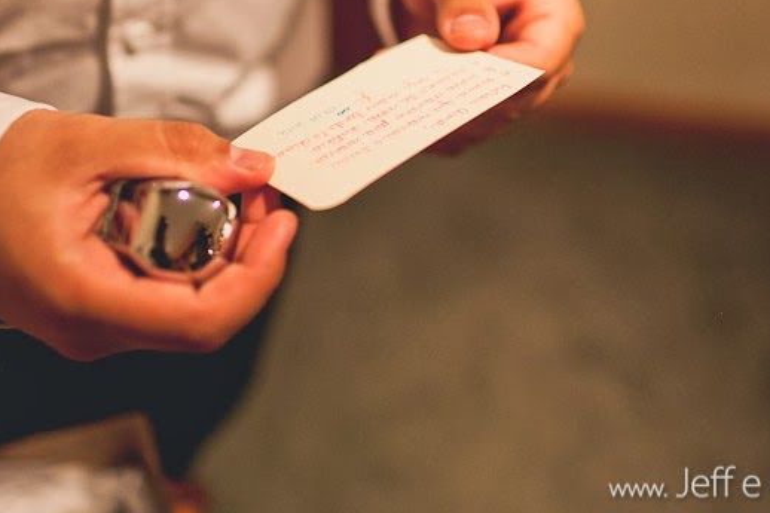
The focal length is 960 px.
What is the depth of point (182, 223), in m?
0.288
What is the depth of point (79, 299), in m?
0.292
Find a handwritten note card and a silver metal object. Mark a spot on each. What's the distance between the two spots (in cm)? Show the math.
Handwritten note card: at (379, 116), depth ≈ 35.1 cm
Silver metal object: at (170, 228), depth ≈ 28.7 cm
Difference in the image plane ≈ 7.3 cm
Depth difference = 35.1 − 28.7 = 6.4 cm
Distance = √(difference in the image plane² + depth difference²) = √(7.3² + 6.4²) = 9.7 cm
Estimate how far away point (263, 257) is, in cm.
31.1
